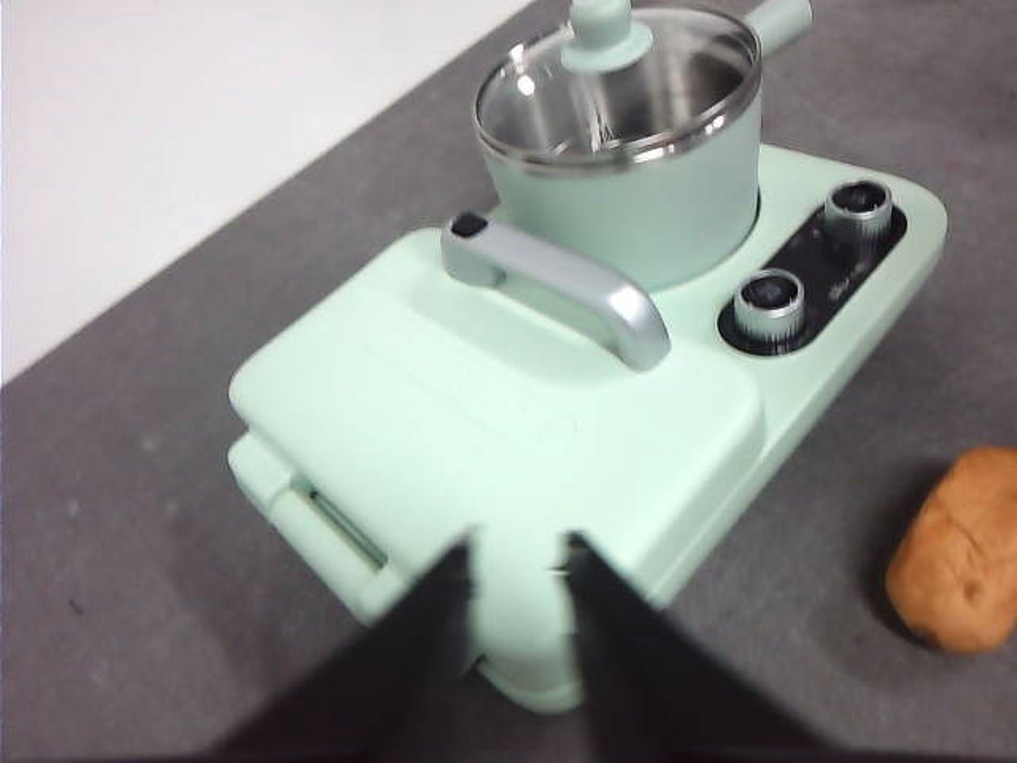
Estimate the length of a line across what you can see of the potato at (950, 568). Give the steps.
True size ≈ 7.4 cm
Endpoints: (950, 466), (950, 650)
Size in pixels = 650 - 466 = 184 px
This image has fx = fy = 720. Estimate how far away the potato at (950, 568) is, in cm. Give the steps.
Depth = focal length * true size / size in pixels = 720 * 7.4 / 184 = 29.0 cm
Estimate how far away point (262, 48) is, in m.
0.66
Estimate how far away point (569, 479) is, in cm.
30.3
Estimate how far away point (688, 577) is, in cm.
32.4
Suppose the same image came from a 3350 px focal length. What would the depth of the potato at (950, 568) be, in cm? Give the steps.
Depth = focal length * true size / size in pixels = 3350 * 7.4 / 184 = 134.7 cm
